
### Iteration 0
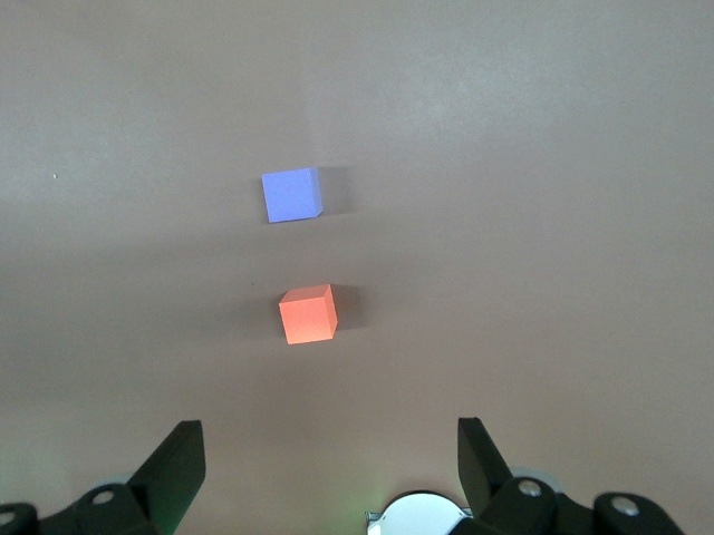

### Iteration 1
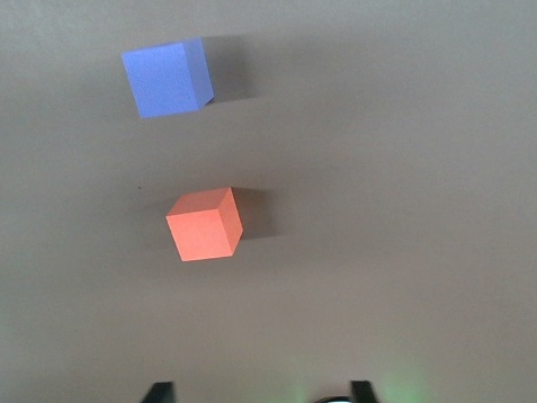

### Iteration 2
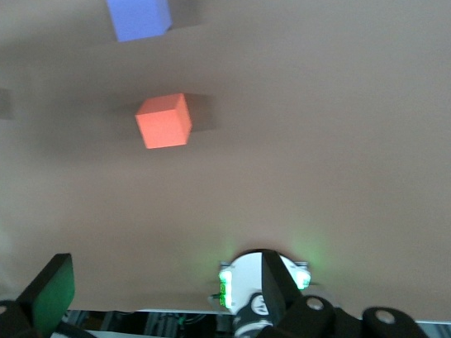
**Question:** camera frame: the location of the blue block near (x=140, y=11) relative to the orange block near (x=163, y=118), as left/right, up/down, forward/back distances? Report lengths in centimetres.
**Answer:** Left: 2.3 cm, up: 12.4 cm and back: 7.9 cm

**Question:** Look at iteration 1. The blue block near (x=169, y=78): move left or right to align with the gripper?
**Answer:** Right

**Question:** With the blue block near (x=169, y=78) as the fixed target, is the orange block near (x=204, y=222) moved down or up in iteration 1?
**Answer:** Up

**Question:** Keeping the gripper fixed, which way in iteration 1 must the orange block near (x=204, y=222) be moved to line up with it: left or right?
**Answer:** Right

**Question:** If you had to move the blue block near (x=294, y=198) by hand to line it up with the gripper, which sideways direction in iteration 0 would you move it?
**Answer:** Right

